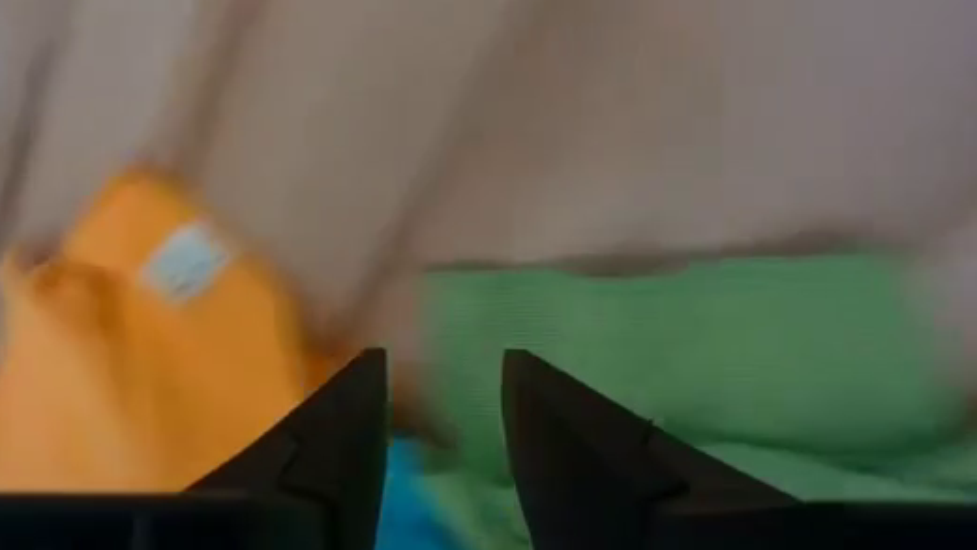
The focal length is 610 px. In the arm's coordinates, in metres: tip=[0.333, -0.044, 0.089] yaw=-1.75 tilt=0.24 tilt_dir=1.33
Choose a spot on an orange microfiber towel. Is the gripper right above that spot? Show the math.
Orange microfiber towel: pixel (154, 366)
Going straight down, the gripper lands at: (501, 242)
Error right in the picture ≈ -0.122 m
Error up in the picture ≈ -0.050 m
Picture right, in the arm's axes = (cos(yaw), sin(yaw)) = (cos(-1.75), sin(-1.75)) = (-0.178, -0.984)
Picture up, in the arm's axes = (-sin(yaw), cos(yaw)) = (0.984, -0.178)
Move = error right × picture right + error up × picture up = -0.122 × (-0.178, -0.984) + (-0.050) × (0.984, -0.178) = (-0.027, 0.129) m
New position = tip + move = (0.333, -0.044) + (-0.027, 0.129) = (0.306, 0.085) m
Distance to move = √((-0.027)² + 0.129²) = 0.132 m
Lined up (within 0.02 m)? 0.132 ≥ 0.02, so no
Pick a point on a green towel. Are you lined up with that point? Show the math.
Green towel: pixel (766, 351)
Going straight down, the gripper lands at: (501, 242)
Error right in the picture ≈ 0.082 m
Error up in the picture ≈ -0.027 m
Picture right, in the arm's axes = (cos(yaw), sin(yaw)) = (cos(-1.75), sin(-1.75)) = (-0.178, -0.984)
Picture up, in the arm's axes = (-sin(yaw), cos(yaw)) = (0.984, -0.178)
Move = error right × picture right + error up × picture up = 0.082 × (-0.178, -0.984) + (-0.027) × (0.984, -0.178) = (-0.041, -0.076) m
New position = tip + move = (0.333, -0.044) + (-0.041, -0.076) = (0.292, -0.120) m
Distance to move = √((-0.041)² + (-0.076)²) = 0.086 m
Lined up (within 0.02 m)? 0.086 ≥ 0.02, so no
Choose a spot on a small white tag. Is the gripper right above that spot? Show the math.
Small white tag: pixel (192, 256)
Going straight down, the gripper lands at: (501, 242)
Error right in the picture ≈ -0.110 m
Error up in the picture ≈ -0.010 m
Picture right, in the arm's axes = (cos(yaw), sin(yaw)) = (cos(-1.75), sin(-1.75)) = (-0.178, -0.984)
Picture up, in the arm's axes = (-sin(yaw), cos(yaw)) = (0.984, -0.178)
Move = error right × picture right + error up × picture up = -0.110 × (-0.178, -0.984) + (-0.010) × (0.984, -0.178) = (0.010, 0.110) m
New position = tip + move = (0.333, -0.044) + (0.010, 0.110) = (0.343, 0.066) m
Distance to move = √(0.010² + 0.110²) = 0.110 m
Lined up (within 0.02 m)? 0.110 ≥ 0.02, so no
